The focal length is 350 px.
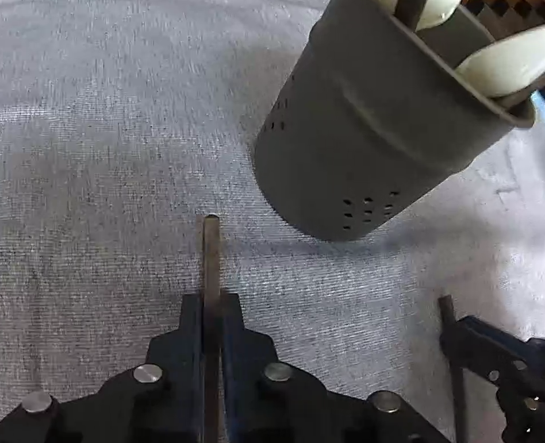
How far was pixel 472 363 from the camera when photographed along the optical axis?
13.5cm

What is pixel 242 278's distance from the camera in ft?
0.419

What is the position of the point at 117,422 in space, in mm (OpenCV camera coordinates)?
(-29, 41, 58)

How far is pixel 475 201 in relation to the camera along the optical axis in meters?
0.208

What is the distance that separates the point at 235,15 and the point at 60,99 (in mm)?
125

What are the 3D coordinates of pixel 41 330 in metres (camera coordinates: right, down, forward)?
(-0.074, 0.037, 0.093)

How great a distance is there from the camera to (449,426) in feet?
0.453

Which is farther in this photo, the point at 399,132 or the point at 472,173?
the point at 472,173

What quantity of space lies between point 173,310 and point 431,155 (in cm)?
9.4

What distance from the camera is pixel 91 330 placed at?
100 millimetres

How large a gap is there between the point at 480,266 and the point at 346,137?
146mm

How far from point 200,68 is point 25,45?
0.095 m

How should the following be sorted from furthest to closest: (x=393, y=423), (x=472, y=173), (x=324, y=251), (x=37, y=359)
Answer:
(x=472, y=173) → (x=324, y=251) → (x=37, y=359) → (x=393, y=423)

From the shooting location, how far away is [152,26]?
0.544ft

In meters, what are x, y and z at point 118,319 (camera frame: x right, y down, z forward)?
(-0.050, 0.033, 0.106)

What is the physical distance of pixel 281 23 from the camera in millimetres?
208

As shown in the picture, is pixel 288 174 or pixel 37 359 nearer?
pixel 37 359

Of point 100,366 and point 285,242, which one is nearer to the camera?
point 100,366

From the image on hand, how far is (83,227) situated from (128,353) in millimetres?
47

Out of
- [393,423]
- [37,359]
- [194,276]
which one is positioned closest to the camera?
[393,423]

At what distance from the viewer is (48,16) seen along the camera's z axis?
14.4 centimetres

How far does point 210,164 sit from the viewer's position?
5.61 inches
